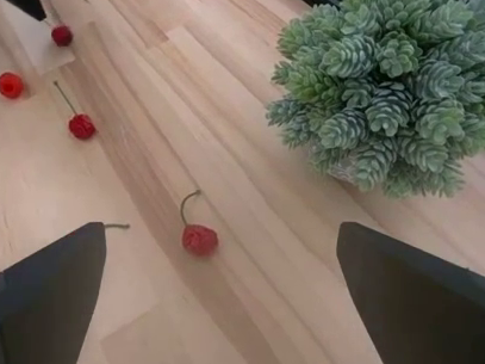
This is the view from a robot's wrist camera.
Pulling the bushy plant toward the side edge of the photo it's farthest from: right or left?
Left
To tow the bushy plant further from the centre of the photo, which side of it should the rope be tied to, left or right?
Right
